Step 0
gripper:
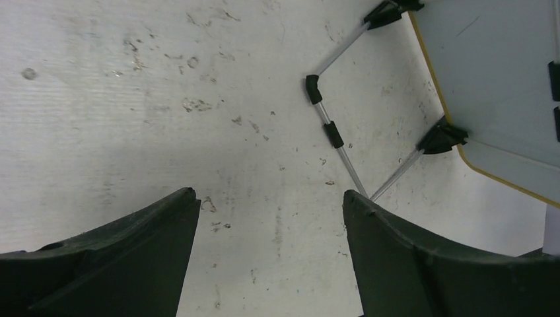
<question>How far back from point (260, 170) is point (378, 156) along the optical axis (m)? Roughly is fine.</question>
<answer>0.06 meters</answer>
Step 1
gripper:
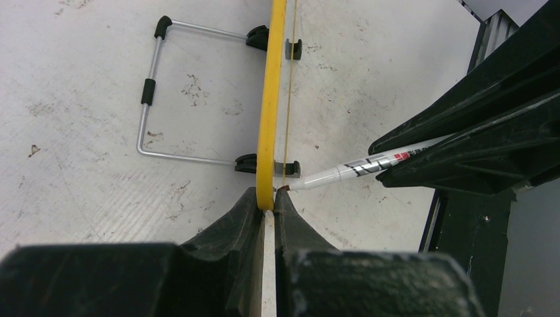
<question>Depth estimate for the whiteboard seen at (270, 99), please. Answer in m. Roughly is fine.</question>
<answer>0.10 meters</answer>
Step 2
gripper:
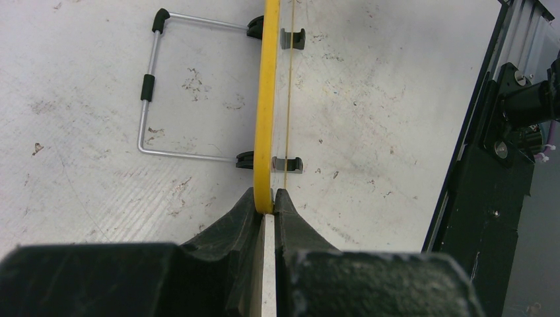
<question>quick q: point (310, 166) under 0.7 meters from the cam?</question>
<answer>yes</answer>
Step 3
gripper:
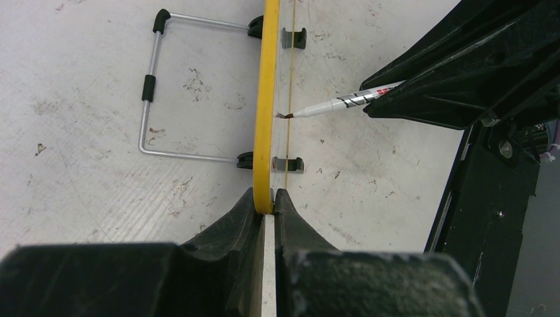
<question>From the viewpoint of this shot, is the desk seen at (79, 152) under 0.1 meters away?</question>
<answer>no</answer>
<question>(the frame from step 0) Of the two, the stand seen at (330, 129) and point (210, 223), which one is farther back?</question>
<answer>the stand seen at (330, 129)</answer>
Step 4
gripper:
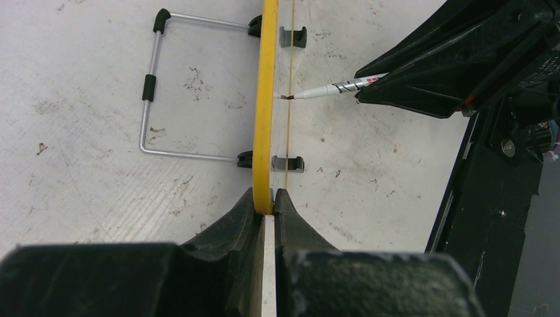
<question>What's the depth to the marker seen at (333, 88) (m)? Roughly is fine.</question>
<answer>0.24 meters</answer>
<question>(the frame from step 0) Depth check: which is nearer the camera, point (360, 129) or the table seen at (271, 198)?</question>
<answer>the table seen at (271, 198)</answer>
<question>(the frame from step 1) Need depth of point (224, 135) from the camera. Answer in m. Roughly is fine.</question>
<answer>0.31 meters</answer>
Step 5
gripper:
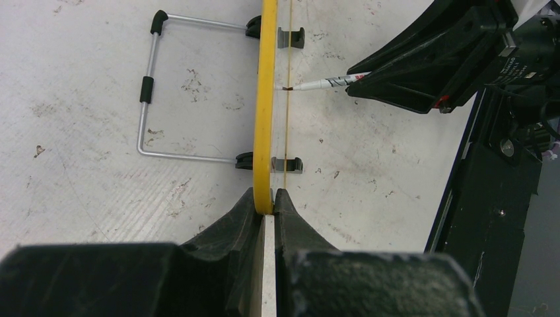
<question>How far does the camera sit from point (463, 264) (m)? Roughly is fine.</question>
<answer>0.38 meters</answer>
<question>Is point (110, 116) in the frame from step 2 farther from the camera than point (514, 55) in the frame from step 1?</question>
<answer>yes</answer>
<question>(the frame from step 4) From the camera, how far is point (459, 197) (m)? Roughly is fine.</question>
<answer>0.40 meters</answer>
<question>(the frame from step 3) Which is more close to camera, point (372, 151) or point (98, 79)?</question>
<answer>point (98, 79)</answer>
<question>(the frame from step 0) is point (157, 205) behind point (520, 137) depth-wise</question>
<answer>no</answer>
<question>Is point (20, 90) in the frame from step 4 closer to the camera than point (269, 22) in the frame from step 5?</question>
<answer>no</answer>
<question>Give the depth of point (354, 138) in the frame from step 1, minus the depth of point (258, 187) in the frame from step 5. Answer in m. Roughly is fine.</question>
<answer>0.29 meters</answer>
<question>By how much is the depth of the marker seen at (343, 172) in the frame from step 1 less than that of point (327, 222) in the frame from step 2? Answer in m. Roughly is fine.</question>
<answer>0.17 meters</answer>
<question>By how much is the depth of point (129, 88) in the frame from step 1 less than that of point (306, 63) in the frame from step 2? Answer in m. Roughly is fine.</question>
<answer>0.08 meters</answer>
